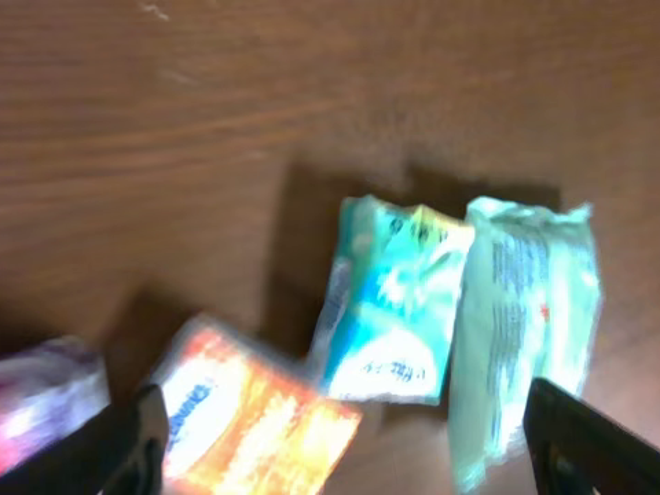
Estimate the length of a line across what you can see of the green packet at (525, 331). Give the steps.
Actual size ≈ 10.0 cm
Edge pixels: (516, 445), (537, 206)
Apparent size = sqrt((537 - 516)^2 + (445 - 206)^2) = 240 px
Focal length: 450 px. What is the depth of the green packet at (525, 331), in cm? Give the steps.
Depth = focal length * actual size / apparent size = 450 * 10.0 / 240 = 18.8 cm
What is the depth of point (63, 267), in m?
0.146
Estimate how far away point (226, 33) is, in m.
0.154
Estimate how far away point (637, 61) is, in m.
0.230
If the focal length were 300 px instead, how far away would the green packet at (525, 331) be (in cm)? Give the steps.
Depth = focal length * actual size / apparent size = 300 * 10.0 / 240 = 12.5 cm
